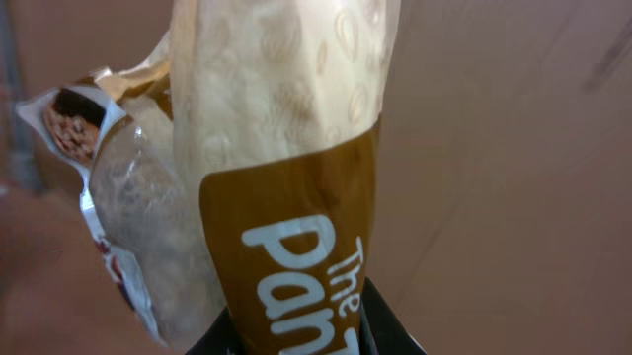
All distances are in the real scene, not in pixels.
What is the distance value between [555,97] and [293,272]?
0.36 meters

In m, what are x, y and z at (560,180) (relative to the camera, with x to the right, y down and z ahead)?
(0.259, 0.005, 0.332)

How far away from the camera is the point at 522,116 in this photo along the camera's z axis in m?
0.32

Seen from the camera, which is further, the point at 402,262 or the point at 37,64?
the point at 37,64

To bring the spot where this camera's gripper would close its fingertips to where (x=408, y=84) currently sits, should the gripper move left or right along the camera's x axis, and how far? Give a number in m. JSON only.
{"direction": "right", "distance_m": 0.106}

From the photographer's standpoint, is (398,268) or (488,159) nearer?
(488,159)

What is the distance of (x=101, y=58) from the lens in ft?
1.75

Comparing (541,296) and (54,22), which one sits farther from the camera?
(54,22)

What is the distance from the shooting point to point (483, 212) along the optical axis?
1.225 ft

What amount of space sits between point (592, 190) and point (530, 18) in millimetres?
185

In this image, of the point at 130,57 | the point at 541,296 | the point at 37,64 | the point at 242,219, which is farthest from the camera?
the point at 37,64

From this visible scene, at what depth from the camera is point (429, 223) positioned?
0.40 meters

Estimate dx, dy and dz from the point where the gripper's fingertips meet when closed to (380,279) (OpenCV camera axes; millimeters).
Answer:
(98, 115, 368)

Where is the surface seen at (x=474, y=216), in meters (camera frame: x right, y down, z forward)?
(0.192, 0.048, 0.379)

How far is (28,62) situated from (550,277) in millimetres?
925

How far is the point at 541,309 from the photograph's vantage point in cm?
38.8

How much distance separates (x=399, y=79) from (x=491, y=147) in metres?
0.12

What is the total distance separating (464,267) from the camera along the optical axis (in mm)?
407

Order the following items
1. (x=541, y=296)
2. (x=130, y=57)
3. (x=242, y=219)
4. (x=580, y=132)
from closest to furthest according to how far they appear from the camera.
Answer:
(x=242, y=219) → (x=580, y=132) → (x=541, y=296) → (x=130, y=57)

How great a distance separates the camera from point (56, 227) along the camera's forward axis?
2.061ft

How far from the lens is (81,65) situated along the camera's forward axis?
0.56m

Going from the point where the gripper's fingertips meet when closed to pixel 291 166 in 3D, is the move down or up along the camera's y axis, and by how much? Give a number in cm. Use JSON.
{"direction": "up", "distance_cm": 3.7}

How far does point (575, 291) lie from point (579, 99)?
0.729ft

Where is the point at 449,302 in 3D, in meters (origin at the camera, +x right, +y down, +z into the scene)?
(0.186, 0.172, 0.433)

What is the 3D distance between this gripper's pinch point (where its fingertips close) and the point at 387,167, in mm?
321

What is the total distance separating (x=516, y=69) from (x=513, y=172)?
108 millimetres

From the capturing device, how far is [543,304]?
1.264ft
